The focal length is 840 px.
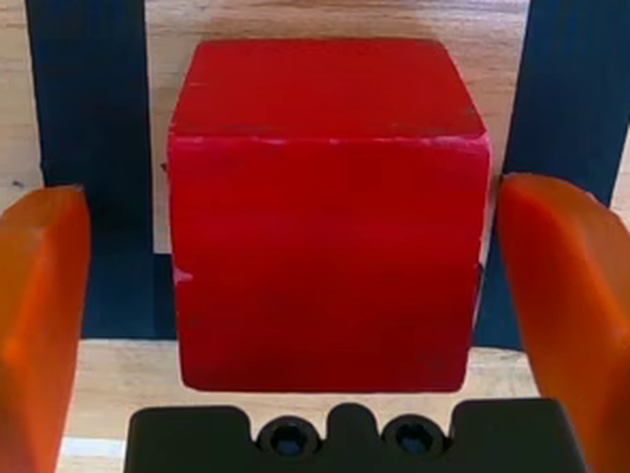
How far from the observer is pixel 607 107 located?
0.144 m

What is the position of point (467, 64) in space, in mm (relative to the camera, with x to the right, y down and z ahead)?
(25, -28, 139)

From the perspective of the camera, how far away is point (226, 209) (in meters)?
0.106

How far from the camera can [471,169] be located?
0.340 ft

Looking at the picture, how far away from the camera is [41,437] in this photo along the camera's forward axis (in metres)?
0.106

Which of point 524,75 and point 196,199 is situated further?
point 524,75

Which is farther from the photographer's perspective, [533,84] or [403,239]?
[533,84]

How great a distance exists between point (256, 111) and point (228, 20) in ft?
0.109

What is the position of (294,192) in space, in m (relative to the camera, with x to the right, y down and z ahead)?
(-0.003, -0.006, 0.105)

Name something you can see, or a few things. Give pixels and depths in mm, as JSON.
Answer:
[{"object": "rectangular block", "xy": [328, 233], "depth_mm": 108}]

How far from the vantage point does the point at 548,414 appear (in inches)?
3.30

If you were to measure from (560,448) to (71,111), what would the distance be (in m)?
0.098

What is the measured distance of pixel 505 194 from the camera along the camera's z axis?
14.0 cm

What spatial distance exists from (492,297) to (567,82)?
0.144 ft

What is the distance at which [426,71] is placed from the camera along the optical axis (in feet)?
0.395

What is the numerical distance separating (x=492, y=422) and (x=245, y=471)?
2.4cm

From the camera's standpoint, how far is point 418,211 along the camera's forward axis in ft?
0.350

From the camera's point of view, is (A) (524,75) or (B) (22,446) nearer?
(B) (22,446)
